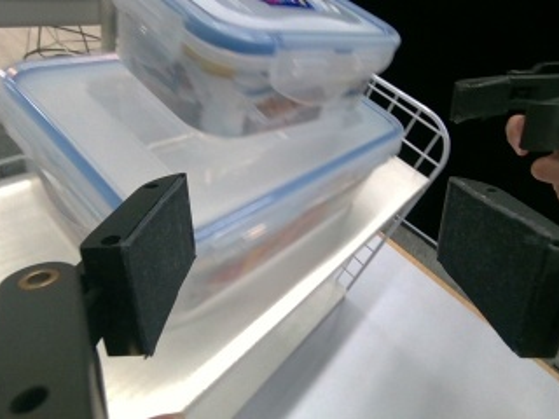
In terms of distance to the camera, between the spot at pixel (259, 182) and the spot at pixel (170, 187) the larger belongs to the spot at pixel (259, 182).
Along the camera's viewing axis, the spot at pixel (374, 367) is 42.2 centimeters out.
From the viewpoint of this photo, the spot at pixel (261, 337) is 18.0 centimeters away.
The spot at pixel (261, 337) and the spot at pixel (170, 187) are 10.8 centimeters apart.
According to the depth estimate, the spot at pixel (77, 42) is 191.7 centimeters from the camera.
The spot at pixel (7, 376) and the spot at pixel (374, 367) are 42.7 centimeters apart.
